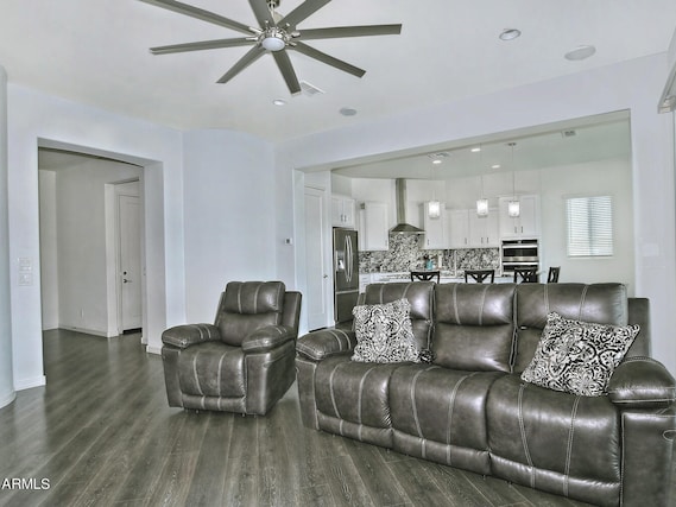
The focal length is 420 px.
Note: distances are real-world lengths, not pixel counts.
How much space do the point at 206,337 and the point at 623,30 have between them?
4121 millimetres

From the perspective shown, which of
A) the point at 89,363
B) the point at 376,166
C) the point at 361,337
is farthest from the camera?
the point at 376,166

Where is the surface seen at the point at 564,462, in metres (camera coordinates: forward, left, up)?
(1.98, -1.07, -0.99)

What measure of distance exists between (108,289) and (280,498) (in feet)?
18.6

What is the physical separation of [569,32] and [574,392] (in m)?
2.72

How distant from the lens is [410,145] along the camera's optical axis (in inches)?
195

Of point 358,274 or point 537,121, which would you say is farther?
point 358,274

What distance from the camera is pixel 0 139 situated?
3.72m

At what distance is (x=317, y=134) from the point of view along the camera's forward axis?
19.0 ft

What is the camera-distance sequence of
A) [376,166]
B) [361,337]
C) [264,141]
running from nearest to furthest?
[361,337] < [264,141] < [376,166]

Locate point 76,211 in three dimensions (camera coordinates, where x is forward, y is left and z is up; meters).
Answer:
(7.14, 4.38, 0.70)

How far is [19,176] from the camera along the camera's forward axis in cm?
415

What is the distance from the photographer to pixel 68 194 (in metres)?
7.25

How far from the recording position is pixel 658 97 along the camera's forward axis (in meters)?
3.59

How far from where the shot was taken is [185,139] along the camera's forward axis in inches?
224

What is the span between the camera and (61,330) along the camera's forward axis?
288 inches

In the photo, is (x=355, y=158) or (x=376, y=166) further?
(x=376, y=166)

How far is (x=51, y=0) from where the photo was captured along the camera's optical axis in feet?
9.04

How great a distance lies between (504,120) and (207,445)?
3978 millimetres

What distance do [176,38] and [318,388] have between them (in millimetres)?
2809

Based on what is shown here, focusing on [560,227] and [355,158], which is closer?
[355,158]

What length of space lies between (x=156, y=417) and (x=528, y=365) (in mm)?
2714

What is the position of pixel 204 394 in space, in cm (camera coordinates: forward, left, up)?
(327, 102, -109)
